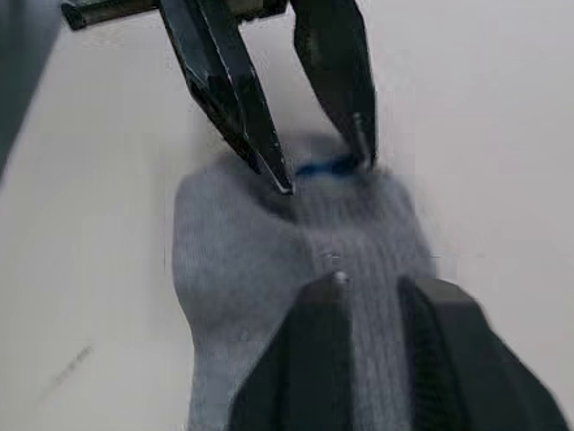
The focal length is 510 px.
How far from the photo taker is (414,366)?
78mm

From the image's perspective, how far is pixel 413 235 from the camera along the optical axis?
0.546 ft

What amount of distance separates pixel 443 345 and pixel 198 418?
9.4cm

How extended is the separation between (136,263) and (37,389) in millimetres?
48

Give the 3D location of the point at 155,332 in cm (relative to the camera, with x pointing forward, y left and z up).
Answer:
(16.2, 4.1, -3.7)

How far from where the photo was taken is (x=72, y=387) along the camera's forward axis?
0.508 feet

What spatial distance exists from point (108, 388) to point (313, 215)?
0.082 m

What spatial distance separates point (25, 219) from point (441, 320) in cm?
17.7

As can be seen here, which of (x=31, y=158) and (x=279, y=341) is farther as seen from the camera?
(x=31, y=158)

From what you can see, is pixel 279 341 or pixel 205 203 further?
pixel 205 203

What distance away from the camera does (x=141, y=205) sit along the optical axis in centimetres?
19.9

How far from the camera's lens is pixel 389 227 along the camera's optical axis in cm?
16.6

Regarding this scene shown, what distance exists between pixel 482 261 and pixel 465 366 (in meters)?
0.117

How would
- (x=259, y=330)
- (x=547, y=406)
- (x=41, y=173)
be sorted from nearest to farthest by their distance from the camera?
1. (x=547, y=406)
2. (x=259, y=330)
3. (x=41, y=173)

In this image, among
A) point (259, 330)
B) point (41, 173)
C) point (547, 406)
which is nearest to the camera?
point (547, 406)

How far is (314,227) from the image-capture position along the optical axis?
6.55 inches

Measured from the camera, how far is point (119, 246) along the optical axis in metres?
0.186

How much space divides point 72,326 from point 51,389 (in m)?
0.021

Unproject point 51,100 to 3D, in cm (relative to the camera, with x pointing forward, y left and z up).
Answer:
(25.2, 11.1, 5.4)

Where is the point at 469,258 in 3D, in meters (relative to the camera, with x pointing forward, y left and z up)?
(0.173, -0.063, -0.015)

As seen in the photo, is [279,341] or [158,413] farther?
[158,413]

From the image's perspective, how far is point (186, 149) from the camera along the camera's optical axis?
21.8 cm

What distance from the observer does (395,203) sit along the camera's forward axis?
176 mm
